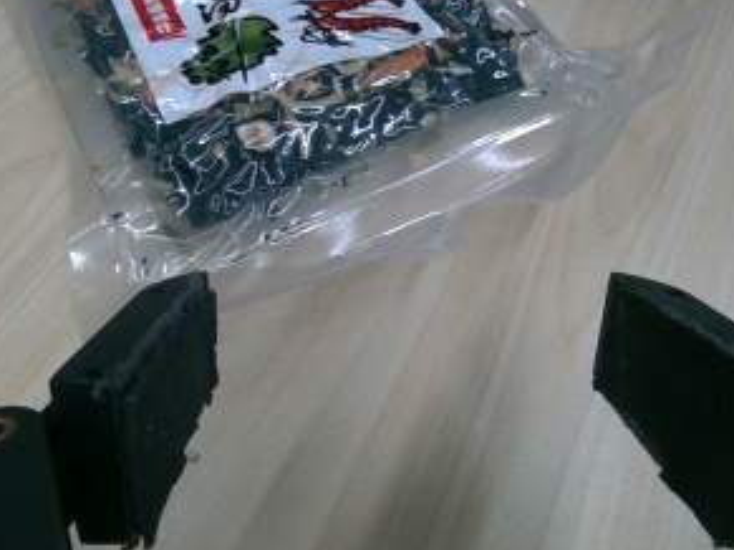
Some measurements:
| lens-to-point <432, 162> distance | 18.0 cm. |
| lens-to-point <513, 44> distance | 20.3 cm. |
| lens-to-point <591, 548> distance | 12.7 cm. |
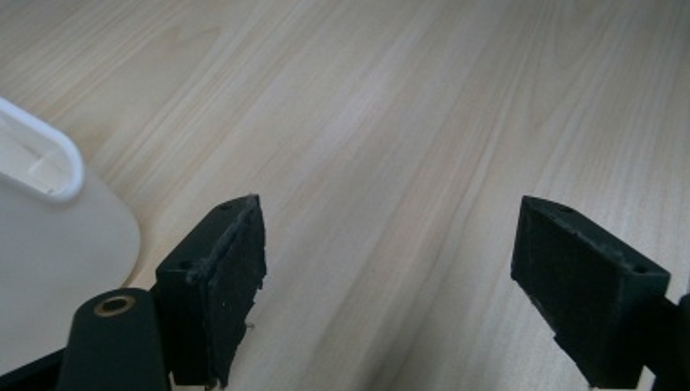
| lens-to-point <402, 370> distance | 13.2 cm. |
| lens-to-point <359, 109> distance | 18.2 cm. |
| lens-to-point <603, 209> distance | 15.4 cm. |
